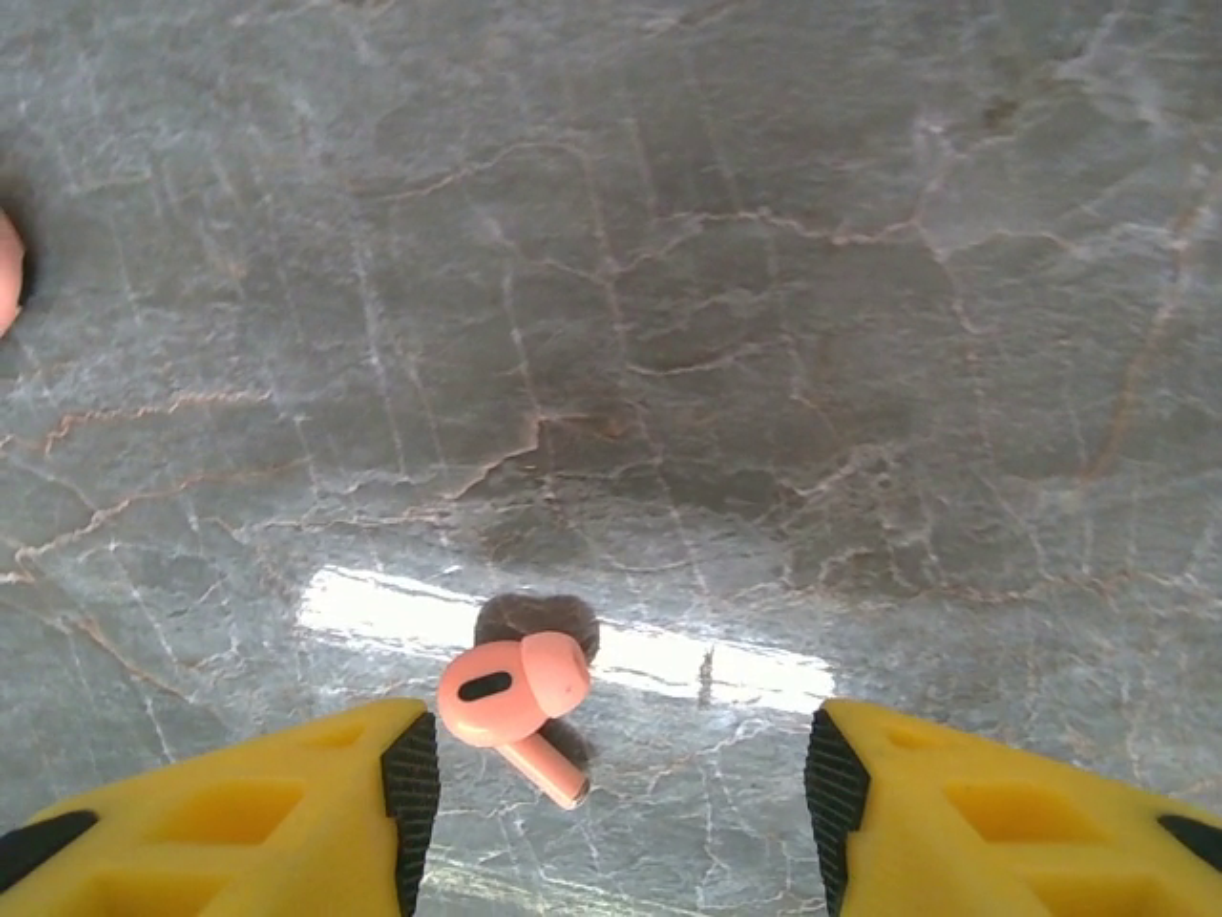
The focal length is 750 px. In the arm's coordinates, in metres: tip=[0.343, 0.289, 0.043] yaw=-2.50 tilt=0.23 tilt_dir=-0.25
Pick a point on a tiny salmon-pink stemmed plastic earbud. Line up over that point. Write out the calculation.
Tiny salmon-pink stemmed plastic earbud: at (503, 688)
Spot straight below the gripper: (644, 635)
Error right in the picture: about -0.019 m
Error up in the picture: about -0.004 m
Picture right, in the arm's axes = (cos(yaw), sin(yaw)) = (cos(-2.50), sin(-2.50)) = (-0.801, -0.598)
Picture up, in the arm's axes = (-sin(yaw), cos(yaw)) = (0.598, -0.801)
Move = error right * picture right + error up * picture up = -0.019 * (-0.801, -0.598) + (-0.004) * (0.598, -0.801) = (0.013, 0.015) m
New position = tip + move = (0.343, 0.289) + (0.013, 0.015) = (0.356, 0.304) m
Distance to move = sqrt(0.013^2 + 0.015^2) = 0.01985 m
Lined up to begin with (within 0.02 m)? 0.01985 < 0.02, so yes
